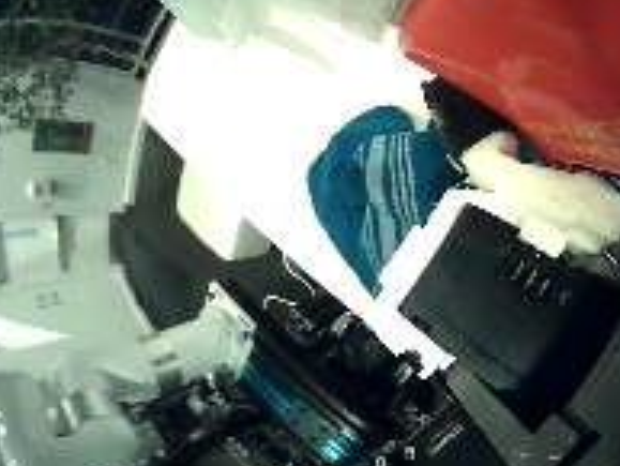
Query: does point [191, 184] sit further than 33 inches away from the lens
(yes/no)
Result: yes
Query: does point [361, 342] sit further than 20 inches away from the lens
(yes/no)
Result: yes
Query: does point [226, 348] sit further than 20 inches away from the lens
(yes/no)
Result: no
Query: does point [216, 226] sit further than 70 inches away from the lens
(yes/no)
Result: no
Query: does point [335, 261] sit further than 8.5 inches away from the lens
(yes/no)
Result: yes
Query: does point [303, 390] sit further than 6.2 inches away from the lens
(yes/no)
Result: yes
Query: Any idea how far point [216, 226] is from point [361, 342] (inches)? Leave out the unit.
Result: 31.8
